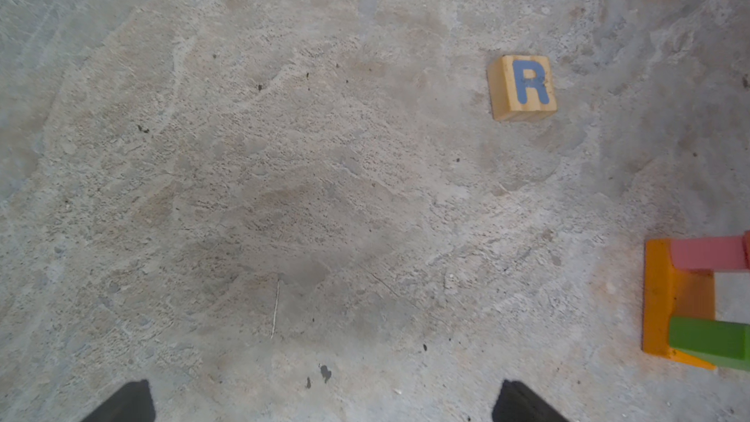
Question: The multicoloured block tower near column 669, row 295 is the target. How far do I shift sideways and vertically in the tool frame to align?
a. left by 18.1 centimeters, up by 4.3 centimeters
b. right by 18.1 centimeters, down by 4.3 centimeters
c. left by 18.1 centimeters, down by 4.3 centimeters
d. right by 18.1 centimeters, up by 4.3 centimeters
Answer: b

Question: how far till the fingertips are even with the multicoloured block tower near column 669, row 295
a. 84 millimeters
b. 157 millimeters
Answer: a

